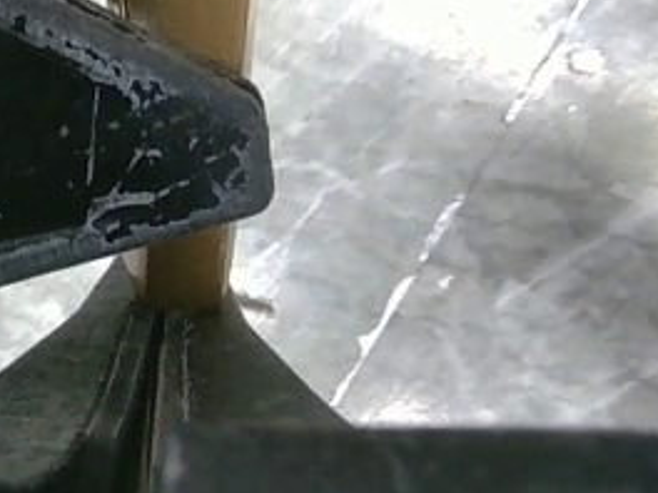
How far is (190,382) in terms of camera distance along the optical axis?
9.1 centimetres

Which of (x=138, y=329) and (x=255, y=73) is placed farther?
(x=255, y=73)

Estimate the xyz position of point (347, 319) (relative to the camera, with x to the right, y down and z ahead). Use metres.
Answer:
(0.004, 0.018, 0.252)

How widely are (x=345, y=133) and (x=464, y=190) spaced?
0.120 ft

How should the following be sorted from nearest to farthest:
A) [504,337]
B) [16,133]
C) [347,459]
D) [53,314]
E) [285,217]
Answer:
[347,459]
[16,133]
[504,337]
[285,217]
[53,314]

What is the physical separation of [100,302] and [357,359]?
5.59 inches

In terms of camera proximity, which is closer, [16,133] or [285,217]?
[16,133]

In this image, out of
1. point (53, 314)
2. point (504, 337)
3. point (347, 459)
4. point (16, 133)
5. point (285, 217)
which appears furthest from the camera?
point (53, 314)

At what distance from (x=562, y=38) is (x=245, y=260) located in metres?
0.099

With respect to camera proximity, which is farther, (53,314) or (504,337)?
(53,314)

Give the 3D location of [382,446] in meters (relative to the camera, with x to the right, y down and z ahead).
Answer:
(0.002, 0.007, 0.035)

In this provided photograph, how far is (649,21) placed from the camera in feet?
0.740

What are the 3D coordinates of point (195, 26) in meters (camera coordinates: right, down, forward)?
(-0.013, -0.021, 0.093)

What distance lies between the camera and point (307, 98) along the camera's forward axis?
0.870 feet

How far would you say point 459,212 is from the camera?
0.792ft

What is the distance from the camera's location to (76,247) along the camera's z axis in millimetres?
91

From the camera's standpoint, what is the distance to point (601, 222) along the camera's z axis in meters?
0.226

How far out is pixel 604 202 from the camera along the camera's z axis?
0.226 m

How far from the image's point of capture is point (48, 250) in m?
0.090

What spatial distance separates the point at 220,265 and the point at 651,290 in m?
0.134

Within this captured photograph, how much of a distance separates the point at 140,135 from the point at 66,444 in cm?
2.9

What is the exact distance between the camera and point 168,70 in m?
0.086
